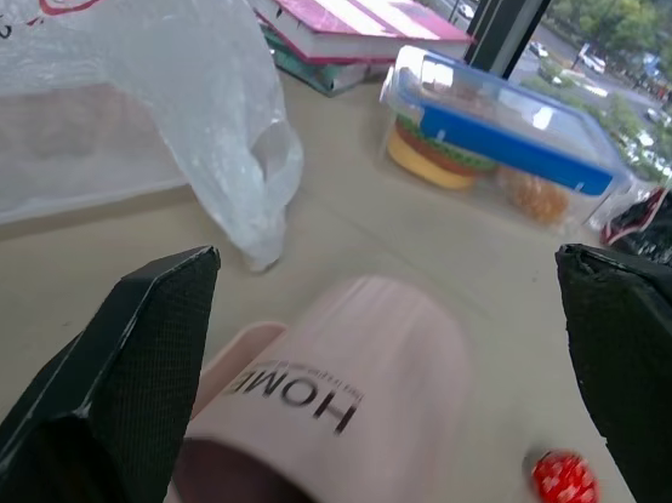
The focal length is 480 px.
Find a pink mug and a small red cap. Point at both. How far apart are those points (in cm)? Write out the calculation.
Pink mug: pixel (348, 405), depth ~ 13.7 cm
Small red cap: pixel (562, 481), depth ~ 20.4 cm
Offset in the image plane ~ 11.0 cm
Depth offset = 20.4 - 13.7 = 6.7 cm
Distance = sqrt(offset in the image plane**2 + depth offset**2) = sqrt(11.0**2 + 6.7**2) = 12.9 cm
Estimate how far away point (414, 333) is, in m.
0.173
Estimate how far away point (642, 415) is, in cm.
6.9
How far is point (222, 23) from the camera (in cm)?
26.6
